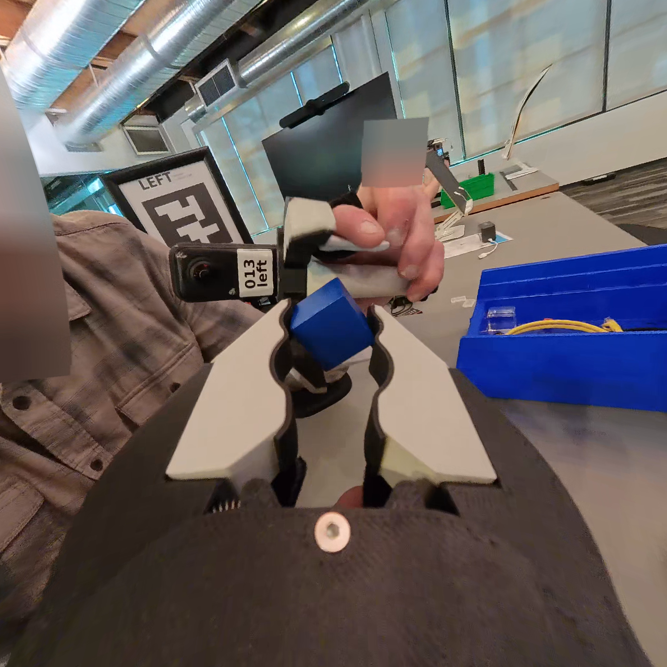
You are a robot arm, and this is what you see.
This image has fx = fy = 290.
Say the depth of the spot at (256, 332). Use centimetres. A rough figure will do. 11 centimetres
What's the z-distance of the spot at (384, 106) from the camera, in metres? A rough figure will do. 3.02 metres
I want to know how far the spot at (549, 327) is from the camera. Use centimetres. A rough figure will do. 44 centimetres
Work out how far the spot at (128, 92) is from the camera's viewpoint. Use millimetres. 3234 millimetres
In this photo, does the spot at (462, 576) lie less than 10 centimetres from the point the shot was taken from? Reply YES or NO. YES
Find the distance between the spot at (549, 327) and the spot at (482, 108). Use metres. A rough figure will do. 4.80 metres
